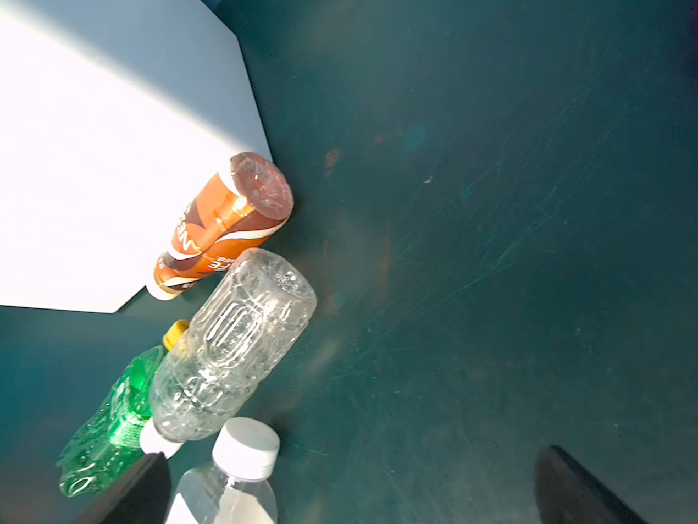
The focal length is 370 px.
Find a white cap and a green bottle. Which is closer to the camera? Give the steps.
White cap: at (247, 441), depth ≈ 23.6 cm
Green bottle: at (101, 451), depth ≈ 29.7 cm
Compare the depths: 23.6 < 29.7
Closer to the camera: white cap
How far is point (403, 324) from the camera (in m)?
0.227
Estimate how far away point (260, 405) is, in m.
0.276
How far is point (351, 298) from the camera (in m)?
0.252
